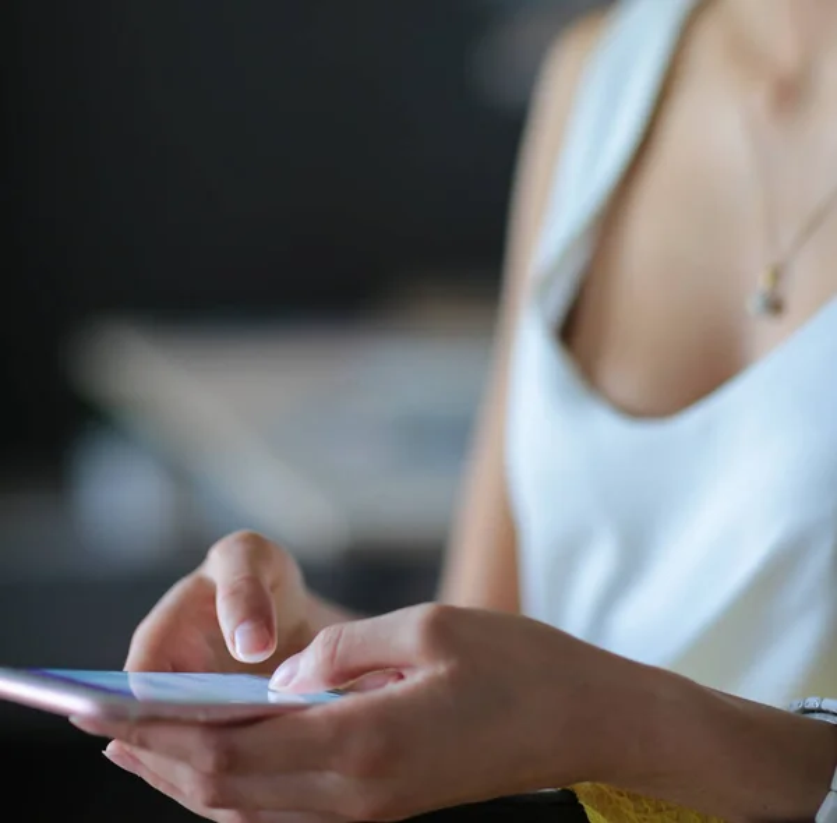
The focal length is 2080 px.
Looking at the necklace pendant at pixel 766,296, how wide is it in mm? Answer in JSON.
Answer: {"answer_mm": 11}
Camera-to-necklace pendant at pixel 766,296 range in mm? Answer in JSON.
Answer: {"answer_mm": 754}
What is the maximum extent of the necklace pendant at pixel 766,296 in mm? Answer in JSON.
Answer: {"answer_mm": 19}
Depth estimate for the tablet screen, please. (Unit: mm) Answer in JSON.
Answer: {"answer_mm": 525}
